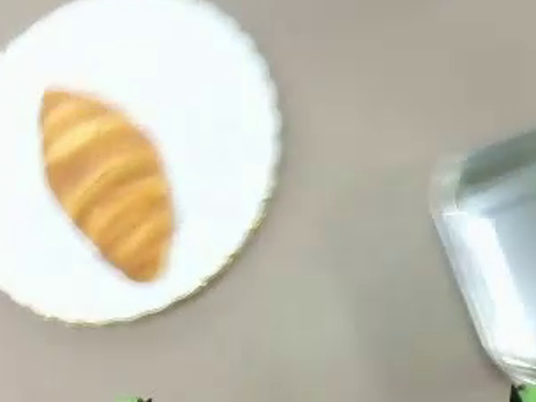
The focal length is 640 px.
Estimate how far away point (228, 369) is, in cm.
36.0
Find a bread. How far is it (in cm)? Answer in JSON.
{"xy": [106, 182], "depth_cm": 34.5}
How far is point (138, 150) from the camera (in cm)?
36.0
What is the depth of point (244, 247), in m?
0.374
